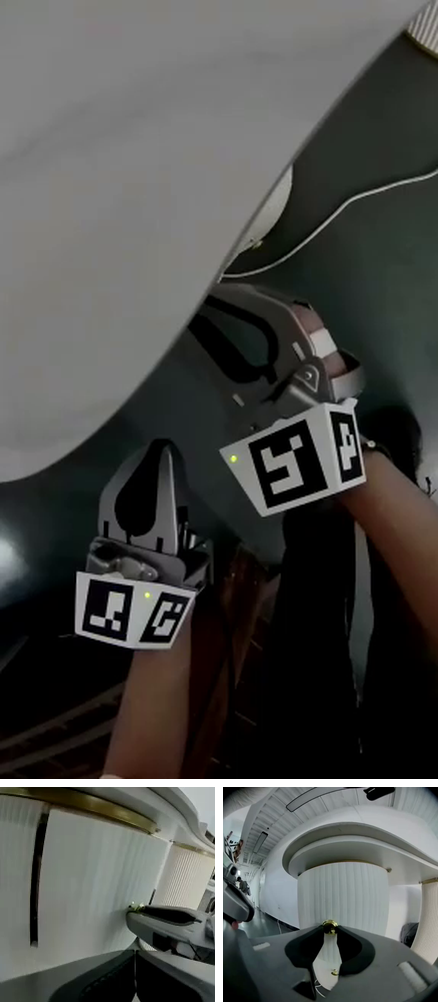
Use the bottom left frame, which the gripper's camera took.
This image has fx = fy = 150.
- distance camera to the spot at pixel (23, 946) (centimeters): 26
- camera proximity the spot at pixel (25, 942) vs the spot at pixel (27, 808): spot at pixel (27, 808)
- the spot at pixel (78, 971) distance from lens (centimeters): 9
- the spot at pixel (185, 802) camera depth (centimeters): 13
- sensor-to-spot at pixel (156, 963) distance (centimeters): 9
